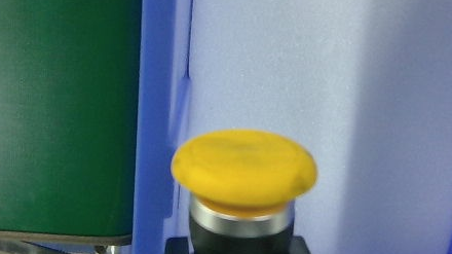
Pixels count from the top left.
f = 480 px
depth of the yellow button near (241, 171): 5.2 inches
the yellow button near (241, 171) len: 1.6 inches
